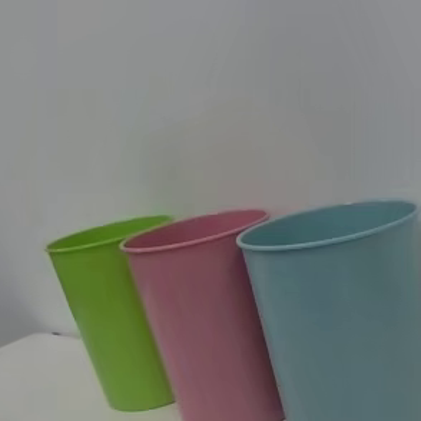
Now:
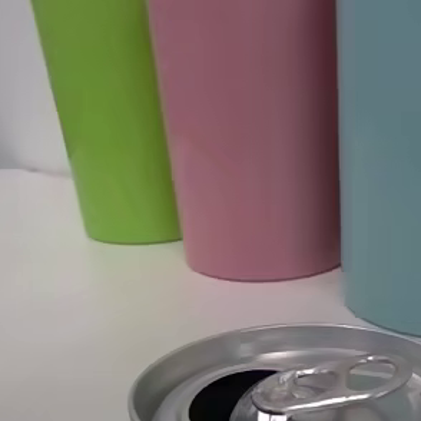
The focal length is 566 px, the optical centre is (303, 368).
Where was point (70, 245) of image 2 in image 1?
[97, 415]
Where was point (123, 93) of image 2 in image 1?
[122, 314]
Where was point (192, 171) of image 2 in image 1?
[176, 371]
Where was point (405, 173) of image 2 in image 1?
[307, 379]
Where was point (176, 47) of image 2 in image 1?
[154, 301]
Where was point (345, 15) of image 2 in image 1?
[254, 290]
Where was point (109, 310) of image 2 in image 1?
out of view
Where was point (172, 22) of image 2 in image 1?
[149, 287]
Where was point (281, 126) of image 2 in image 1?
[231, 338]
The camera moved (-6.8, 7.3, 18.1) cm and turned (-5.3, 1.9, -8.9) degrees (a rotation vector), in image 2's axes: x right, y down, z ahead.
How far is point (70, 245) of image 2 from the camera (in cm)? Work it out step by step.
Same point in image 1: (97, 415)
Lens distortion: small
Without the rotation = (97, 415) rotated by (5.3, -1.9, 8.9) degrees = (75, 329)
Shift in y = 329 - 245 = 84 px
Pixels from centre = 329 - 368 = -39 px
Depth = (focal length * move down - pixels from centre * move ahead) / shift = (566 * 7.3 - (-39) * 18.1) / 84 = (4131.8 - (-705.9)) / 84 = 4837.7 / 84 = 57.6 cm
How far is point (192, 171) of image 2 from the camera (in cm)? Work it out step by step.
Same point in image 1: (176, 371)
Lens distortion: small
Without the rotation = (176, 371) rotated by (5.3, -1.9, 8.9) degrees = (161, 297)
Shift in y = 297 - 171 = 126 px
Pixels from centre = 297 - 368 = -71 px
Depth = (focal length * move down - pixels from centre * move ahead) / shift = (566 * 7.3 - (-71) * 18.1) / 126 = (4131.8 - (-1285.1)) / 126 = 5416.9 / 126 = 43.0 cm
